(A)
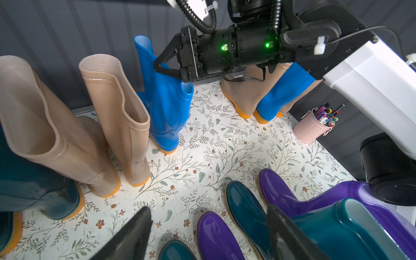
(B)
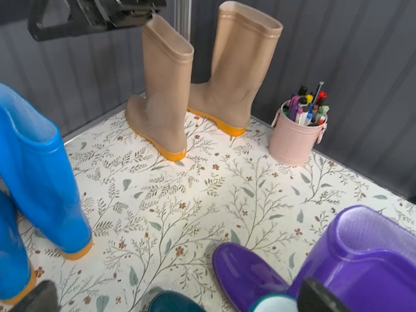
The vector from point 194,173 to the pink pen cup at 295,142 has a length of 234 mm.
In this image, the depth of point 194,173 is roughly 593 mm.
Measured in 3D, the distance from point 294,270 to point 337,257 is 281 mm.
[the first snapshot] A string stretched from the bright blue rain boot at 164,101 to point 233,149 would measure 318 mm.
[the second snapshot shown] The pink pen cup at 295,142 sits 597 mm from the camera.
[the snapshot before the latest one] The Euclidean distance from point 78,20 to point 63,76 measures 156 mm.
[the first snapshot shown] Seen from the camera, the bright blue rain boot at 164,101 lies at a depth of 300 mm.
